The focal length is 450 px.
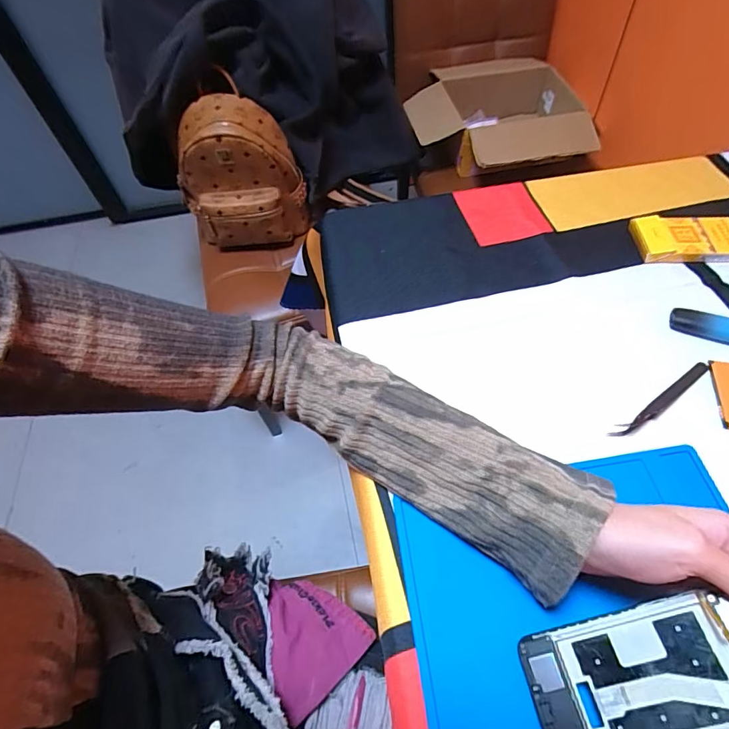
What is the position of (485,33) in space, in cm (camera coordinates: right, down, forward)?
(30.1, -81.7, 106.9)

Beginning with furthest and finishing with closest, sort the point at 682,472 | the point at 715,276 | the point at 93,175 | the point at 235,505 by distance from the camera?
1. the point at 93,175
2. the point at 235,505
3. the point at 715,276
4. the point at 682,472

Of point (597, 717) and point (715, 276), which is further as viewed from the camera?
point (715, 276)

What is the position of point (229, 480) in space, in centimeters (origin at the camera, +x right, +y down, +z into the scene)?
(-34.5, 29.8, 118.0)

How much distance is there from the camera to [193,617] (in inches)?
15.51

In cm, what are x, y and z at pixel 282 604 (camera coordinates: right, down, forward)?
(-8.0, 23.8, 45.3)

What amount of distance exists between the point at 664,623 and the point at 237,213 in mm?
846

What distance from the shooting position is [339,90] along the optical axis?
2.932 feet

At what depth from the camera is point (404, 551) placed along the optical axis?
0.306 meters

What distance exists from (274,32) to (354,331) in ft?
2.099

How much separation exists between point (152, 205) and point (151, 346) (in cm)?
175.1

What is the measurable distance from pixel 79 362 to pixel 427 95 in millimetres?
1098

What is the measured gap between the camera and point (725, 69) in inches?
37.45

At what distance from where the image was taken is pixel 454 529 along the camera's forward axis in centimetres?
29.1

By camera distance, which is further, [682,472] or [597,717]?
[682,472]

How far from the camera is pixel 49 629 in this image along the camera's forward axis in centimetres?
25.2

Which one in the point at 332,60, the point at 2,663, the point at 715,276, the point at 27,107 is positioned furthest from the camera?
the point at 27,107

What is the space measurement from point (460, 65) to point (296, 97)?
54.0 centimetres

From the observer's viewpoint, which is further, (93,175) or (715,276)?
(93,175)

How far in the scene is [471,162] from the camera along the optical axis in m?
1.001

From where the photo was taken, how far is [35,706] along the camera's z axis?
23.3 centimetres

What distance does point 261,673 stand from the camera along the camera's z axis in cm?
37.2

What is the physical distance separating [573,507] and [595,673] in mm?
91
